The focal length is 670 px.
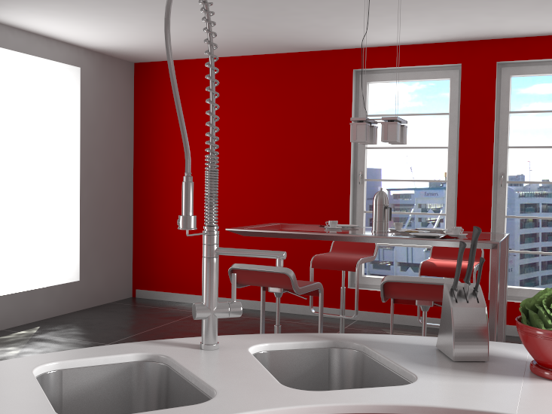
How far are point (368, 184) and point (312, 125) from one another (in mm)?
798

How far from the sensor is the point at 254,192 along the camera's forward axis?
6.83m

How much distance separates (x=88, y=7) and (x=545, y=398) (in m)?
4.57

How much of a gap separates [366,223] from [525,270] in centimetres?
150

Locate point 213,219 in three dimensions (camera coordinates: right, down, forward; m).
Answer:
(-0.16, 0.03, 1.68)

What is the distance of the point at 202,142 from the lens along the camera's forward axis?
705cm

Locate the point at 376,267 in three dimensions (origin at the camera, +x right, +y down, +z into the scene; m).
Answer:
(0.97, 0.59, 6.48)

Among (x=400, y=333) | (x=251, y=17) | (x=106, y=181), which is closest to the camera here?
(x=251, y=17)

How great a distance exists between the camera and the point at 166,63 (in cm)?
720

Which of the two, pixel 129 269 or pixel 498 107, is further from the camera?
pixel 129 269

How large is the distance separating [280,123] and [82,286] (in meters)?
2.57

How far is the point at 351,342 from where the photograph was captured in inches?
70.7

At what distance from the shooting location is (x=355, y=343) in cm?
179

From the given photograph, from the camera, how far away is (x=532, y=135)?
19.4 feet

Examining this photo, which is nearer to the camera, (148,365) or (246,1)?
(148,365)

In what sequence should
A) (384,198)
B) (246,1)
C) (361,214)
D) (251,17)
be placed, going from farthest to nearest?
(361,214) → (251,17) → (246,1) → (384,198)

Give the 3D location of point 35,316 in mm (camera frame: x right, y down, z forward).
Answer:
(-2196, 1002, 6064)

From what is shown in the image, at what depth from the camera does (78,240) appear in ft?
21.7

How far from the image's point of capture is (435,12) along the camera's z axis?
5027 millimetres

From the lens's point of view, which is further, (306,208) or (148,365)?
(306,208)

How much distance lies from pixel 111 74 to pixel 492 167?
155 inches

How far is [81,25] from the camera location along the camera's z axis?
18.4 ft

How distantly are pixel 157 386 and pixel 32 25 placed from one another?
4842 mm
